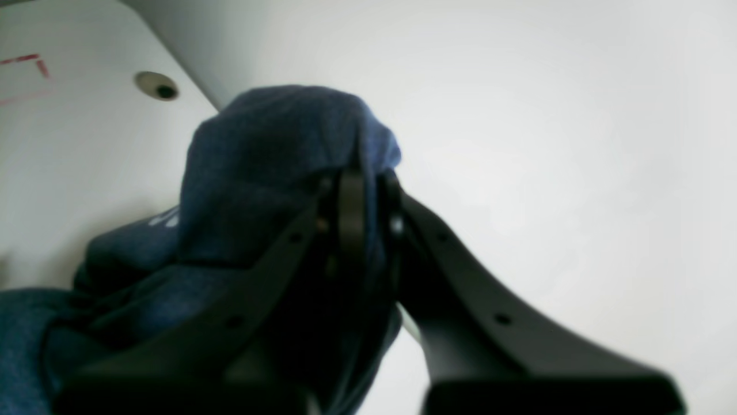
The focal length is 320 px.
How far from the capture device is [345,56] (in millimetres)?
538

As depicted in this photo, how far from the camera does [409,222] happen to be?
96 millimetres

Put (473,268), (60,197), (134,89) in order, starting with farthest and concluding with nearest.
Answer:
(134,89) > (60,197) > (473,268)

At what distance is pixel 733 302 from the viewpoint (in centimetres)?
48.5

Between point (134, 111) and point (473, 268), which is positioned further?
point (134, 111)

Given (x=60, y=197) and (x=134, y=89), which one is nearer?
(x=60, y=197)

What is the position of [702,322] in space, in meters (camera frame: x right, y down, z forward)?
(0.550, 0.189, 0.511)

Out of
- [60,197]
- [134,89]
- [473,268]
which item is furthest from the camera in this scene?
[134,89]

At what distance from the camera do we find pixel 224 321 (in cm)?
6.0

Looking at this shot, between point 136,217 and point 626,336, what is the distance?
0.810 m

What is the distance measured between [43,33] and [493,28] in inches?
25.74

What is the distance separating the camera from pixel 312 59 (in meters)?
0.563

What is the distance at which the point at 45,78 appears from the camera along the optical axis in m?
0.424

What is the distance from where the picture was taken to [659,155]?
1.436ft

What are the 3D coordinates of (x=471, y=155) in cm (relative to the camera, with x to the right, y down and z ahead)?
(17.1, -8.8, 53.0)

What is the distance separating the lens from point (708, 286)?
19.15 inches

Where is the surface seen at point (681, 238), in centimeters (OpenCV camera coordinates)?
(47.2, 4.6, 47.1)

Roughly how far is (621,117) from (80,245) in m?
0.703

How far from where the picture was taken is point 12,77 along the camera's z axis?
15.61 inches

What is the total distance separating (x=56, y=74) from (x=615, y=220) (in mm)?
856

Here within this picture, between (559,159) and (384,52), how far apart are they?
32.3 centimetres

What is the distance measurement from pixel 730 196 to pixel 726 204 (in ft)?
0.040
